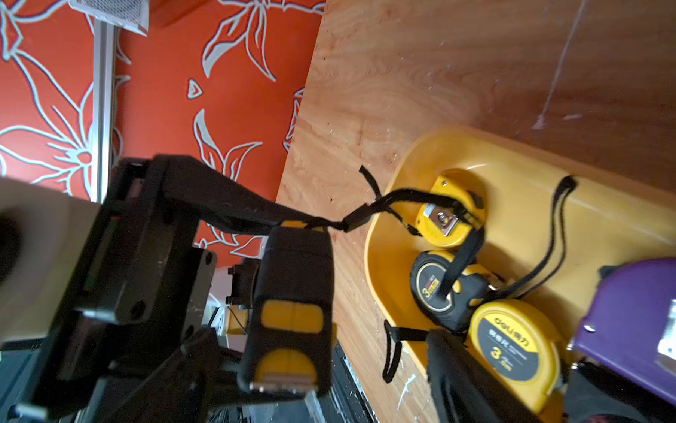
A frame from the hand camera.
### Along the optical axis, what's the offset from the surface at (64, 276) to the surface at (569, 329)? (in cm) Digits only.
9.1

### Please tell me the depth of the surface at (483, 389) as seen from the camera. (in cm) Digits only.
7.2

### Please estimate how far the surface at (64, 276) lies from the surface at (592, 43). (in cm) Digits only.
33.2

